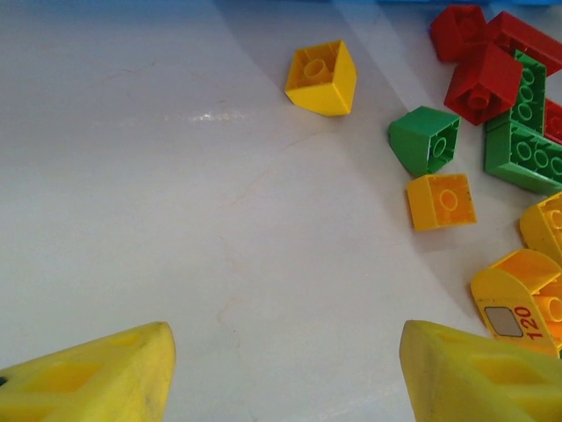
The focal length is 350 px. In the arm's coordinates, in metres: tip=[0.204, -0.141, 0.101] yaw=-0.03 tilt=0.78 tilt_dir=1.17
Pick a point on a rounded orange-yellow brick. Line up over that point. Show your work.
Rounded orange-yellow brick: at (516, 294)
Where the gripper would land: (228, 324)
Offset right in the image ≈ 0.153 m
Offset up in the image ≈ 0.012 m
Image right, in the arm's axes = (cos(yaw), sin(yaw)) = (cos(-0.03), sin(-0.03)) = (1.000, -0.030)
Image up, in the arm's axes = (-sin(yaw), cos(yaw)) = (0.030, 1.000)
Move = offset right × image right + offset up × image up = 0.153 × (1.000, -0.030) + 0.012 × (0.030, 1.000) = (0.153, 0.007) m
New position = tip + move = (0.204, -0.141) + (0.153, 0.007) = (0.357, -0.134) m
Length of the move = √(0.153² + 0.007²) = 0.153 m
Lined up already (within 0.02 m)? 0.153 ≥ 0.02, so no
